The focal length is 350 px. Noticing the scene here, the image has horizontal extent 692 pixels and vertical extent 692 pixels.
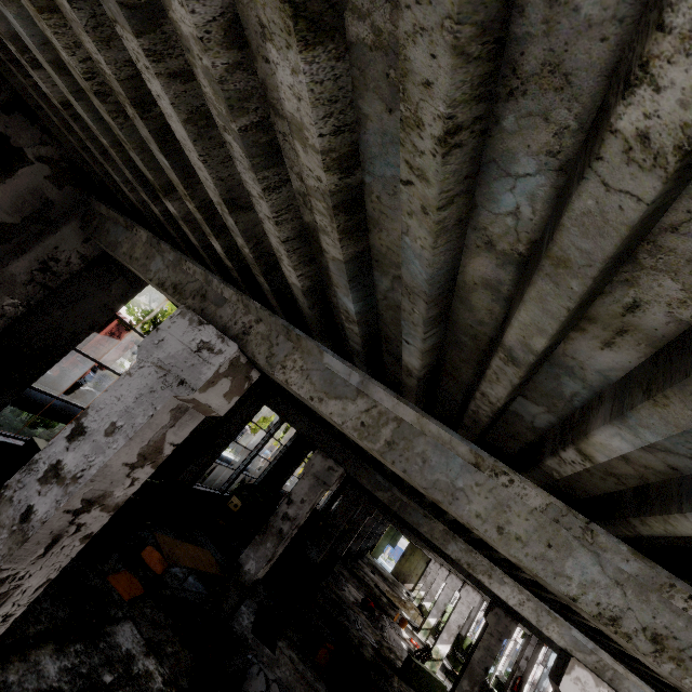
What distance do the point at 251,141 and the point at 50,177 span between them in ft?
13.1

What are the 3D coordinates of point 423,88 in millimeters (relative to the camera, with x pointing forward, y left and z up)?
(910, -203, 678)

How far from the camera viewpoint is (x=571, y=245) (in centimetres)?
98

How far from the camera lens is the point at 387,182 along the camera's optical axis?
1.47 m

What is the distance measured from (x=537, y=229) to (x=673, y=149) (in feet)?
1.65

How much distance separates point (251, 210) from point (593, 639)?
10.3 meters

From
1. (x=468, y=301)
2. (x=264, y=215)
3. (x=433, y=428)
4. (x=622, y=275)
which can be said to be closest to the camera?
(x=622, y=275)

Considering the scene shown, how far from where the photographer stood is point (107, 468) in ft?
8.72

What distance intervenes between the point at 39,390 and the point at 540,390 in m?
6.69

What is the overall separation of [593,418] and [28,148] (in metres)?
5.72

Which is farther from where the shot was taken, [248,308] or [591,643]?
[591,643]

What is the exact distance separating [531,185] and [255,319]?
8.05 ft

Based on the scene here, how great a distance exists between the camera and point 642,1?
2.23 ft

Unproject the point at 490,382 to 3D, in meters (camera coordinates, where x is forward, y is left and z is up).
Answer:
(1.85, -0.77, -0.19)

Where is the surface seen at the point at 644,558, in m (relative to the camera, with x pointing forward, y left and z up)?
(1.84, -1.59, -1.13)

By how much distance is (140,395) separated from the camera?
9.37 ft

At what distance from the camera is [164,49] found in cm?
163

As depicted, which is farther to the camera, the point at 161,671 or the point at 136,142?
the point at 161,671

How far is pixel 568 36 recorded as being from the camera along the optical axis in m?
0.79

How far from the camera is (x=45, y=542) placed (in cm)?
254

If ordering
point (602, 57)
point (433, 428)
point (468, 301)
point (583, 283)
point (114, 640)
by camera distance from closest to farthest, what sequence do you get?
point (602, 57) < point (583, 283) < point (468, 301) < point (433, 428) < point (114, 640)

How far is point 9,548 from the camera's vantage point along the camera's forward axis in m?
2.41

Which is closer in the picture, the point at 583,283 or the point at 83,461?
the point at 583,283
